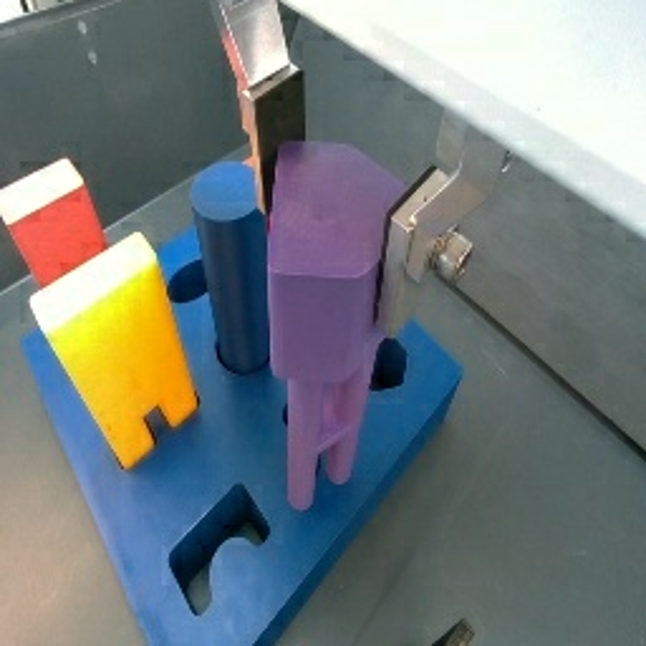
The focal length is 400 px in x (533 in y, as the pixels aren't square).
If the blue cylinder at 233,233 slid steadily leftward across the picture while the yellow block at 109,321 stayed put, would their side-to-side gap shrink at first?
yes

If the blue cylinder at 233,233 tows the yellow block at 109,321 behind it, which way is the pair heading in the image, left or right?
right

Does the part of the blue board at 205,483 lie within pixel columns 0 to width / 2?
yes

